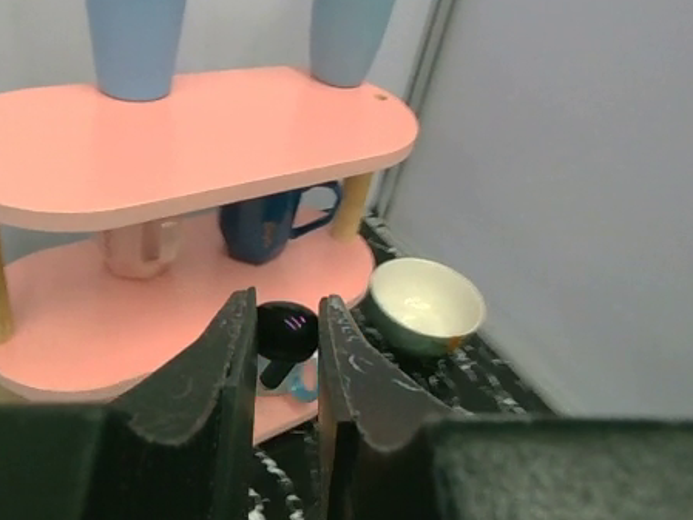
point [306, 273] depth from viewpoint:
61.3 centimeters
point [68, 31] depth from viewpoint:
62.7 centimeters
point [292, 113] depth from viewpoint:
51.4 centimeters
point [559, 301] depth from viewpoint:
86.9 centimeters
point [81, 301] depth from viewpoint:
51.1 centimeters
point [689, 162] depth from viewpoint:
69.1 centimeters
